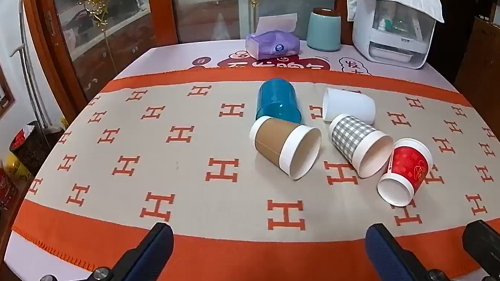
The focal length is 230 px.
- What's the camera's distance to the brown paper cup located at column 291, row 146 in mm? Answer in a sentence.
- Measured from the camera, the brown paper cup located at column 291, row 146 is 277 millimetres away.
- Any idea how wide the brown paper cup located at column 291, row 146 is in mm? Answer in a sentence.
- The breadth of the brown paper cup located at column 291, row 146 is about 60 millimetres.
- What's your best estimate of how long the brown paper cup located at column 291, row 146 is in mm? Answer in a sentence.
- From one end to the other, the brown paper cup located at column 291, row 146 is roughly 97 millimetres.
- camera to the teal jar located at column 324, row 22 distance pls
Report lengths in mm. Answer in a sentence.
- The teal jar located at column 324, row 22 has a depth from the camera of 585 millimetres.
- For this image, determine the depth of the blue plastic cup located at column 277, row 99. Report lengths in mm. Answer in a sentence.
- The blue plastic cup located at column 277, row 99 sits 349 millimetres from the camera.
